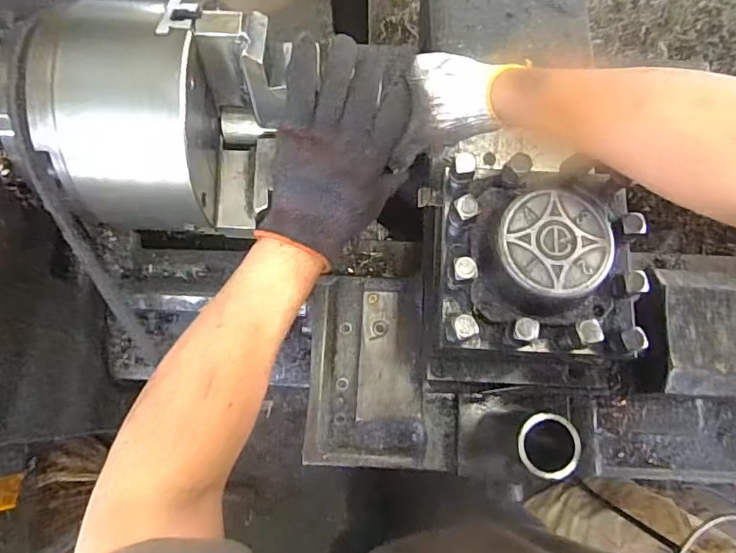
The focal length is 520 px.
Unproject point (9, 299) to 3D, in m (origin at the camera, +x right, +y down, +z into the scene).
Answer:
(-0.329, 0.021, 0.497)

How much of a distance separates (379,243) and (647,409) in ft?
1.139

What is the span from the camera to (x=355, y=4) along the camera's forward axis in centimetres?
98.8

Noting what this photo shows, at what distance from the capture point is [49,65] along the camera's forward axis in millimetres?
398

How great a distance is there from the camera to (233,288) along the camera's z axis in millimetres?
396

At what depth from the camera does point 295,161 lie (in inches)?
16.15

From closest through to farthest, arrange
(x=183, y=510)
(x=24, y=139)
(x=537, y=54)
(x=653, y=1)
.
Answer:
(x=183, y=510)
(x=24, y=139)
(x=537, y=54)
(x=653, y=1)

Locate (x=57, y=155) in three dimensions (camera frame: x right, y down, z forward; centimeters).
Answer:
(-24.0, -9.4, 41.3)

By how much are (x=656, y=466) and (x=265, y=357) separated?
426 millimetres

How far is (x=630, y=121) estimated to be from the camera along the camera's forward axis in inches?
12.56

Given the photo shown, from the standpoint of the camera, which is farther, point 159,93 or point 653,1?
point 653,1

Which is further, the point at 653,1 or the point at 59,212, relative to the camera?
the point at 653,1

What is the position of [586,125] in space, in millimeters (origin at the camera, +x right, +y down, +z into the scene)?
(150, -104, 352)

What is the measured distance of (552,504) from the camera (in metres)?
1.269

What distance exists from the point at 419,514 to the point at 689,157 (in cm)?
126.4

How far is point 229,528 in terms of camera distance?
1.345 m

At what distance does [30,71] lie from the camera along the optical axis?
0.399 meters

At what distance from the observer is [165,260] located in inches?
24.80

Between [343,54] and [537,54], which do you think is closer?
[343,54]

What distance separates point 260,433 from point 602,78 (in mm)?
1235

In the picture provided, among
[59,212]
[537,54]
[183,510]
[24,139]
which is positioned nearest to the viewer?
[183,510]

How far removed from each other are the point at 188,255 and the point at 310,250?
0.919ft

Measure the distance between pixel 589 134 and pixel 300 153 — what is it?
213 millimetres
